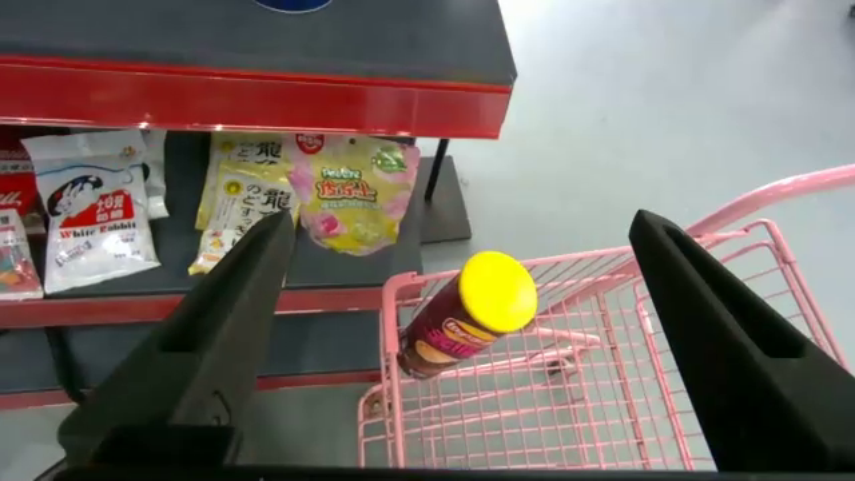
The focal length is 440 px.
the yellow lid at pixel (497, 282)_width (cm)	6.3
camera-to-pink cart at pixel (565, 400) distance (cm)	114.5
